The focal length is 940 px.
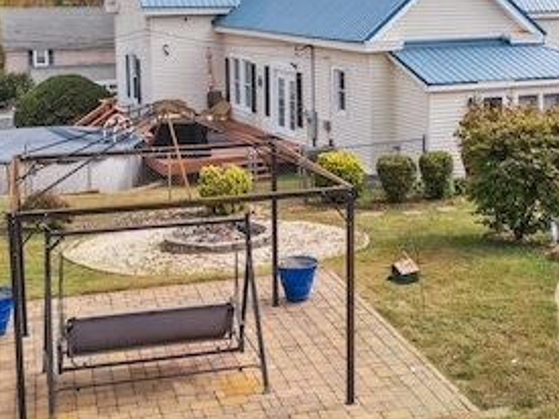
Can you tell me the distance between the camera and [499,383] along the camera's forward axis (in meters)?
8.80

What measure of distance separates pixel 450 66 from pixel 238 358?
1390 cm

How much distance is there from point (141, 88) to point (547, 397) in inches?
1032

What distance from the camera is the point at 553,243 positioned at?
14111mm

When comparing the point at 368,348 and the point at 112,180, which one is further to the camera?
the point at 112,180

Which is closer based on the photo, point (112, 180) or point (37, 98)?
point (112, 180)

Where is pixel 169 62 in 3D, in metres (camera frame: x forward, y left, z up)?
(30.98, 3.63, 4.90)

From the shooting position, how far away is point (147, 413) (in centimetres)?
842

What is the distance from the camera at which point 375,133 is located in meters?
22.8

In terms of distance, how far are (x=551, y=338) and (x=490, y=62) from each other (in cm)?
1358

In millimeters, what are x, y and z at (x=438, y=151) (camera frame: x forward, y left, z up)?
(20556, -3518, 1287)

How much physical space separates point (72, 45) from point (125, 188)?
1192 inches

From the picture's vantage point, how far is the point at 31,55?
5352 cm

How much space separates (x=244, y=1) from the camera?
3047 centimetres

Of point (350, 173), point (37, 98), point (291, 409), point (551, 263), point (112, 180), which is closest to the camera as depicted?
point (291, 409)

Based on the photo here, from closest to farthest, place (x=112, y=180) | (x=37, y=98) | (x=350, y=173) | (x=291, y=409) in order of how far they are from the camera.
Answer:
(x=291, y=409), (x=350, y=173), (x=112, y=180), (x=37, y=98)

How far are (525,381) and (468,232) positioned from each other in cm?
663

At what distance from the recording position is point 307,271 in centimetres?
1129

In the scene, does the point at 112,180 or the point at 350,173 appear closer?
the point at 350,173

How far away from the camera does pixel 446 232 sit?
605 inches

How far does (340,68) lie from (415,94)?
2.85 m

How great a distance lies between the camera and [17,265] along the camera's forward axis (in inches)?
302

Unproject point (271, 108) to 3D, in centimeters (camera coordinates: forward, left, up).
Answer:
(2799, 24, 303)
